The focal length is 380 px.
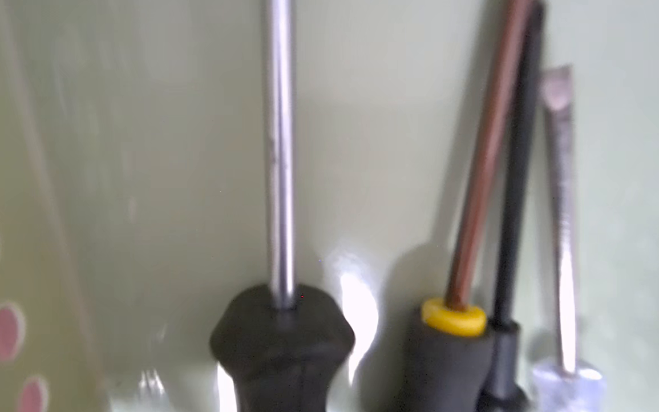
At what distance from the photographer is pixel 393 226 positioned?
0.302 ft

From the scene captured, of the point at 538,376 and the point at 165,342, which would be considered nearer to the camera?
the point at 165,342

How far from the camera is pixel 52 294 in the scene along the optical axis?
0.075 metres

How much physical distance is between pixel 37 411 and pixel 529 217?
115 mm

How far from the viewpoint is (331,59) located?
0.261 ft

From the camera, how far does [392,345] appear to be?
0.332 ft

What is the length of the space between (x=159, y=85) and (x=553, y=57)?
0.081 meters

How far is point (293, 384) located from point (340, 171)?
4.3 cm

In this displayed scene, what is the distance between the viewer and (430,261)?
96 millimetres

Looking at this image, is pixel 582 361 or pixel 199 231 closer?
pixel 199 231

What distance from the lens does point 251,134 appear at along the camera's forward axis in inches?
3.14

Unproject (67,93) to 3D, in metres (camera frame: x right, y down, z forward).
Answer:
(-0.051, -0.020, 0.071)

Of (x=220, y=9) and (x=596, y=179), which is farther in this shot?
(x=596, y=179)

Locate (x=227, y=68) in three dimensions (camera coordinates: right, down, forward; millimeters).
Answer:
(-20, -25, 76)

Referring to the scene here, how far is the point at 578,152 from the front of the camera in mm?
96

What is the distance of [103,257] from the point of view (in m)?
0.080

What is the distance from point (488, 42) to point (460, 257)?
0.043 meters

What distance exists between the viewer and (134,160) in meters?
0.076

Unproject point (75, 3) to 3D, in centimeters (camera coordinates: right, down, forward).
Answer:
(-4.6, -3.4, 6.8)
